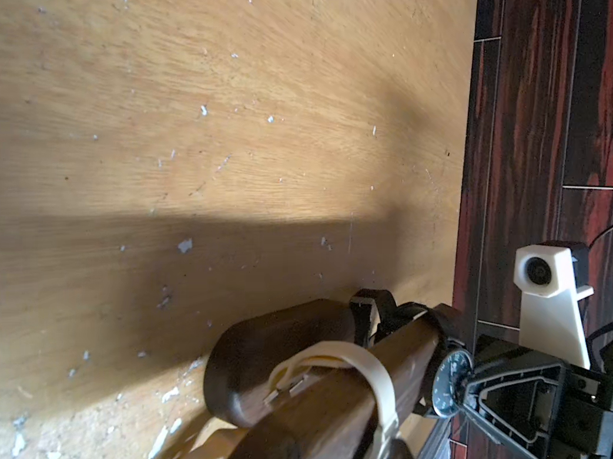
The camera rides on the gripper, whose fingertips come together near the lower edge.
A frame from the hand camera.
find the forward offset of the black watch at [448, 385] from the fingertips along the tool axis
(Unit: inches) 4
Estimate the left/right move needed to align the gripper with the black watch at [448, 385]. (Unit: inches) 3 right
